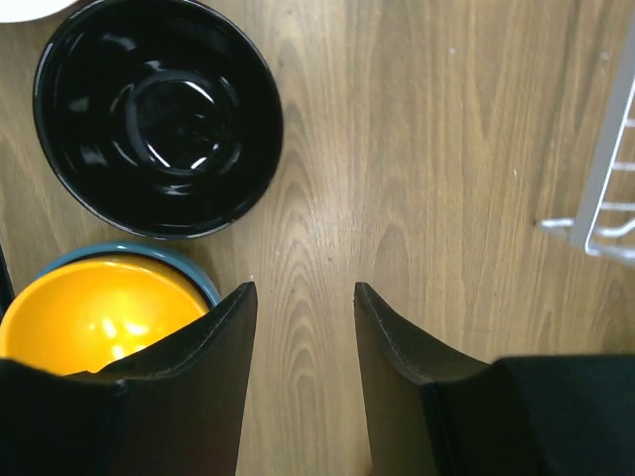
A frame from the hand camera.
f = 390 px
The orange bowl @ [91, 312] sits 16 centimetres from the gripper's fingertips.
Measured from the fingertips, the black bowl @ [157, 109] is 15 centimetres away.
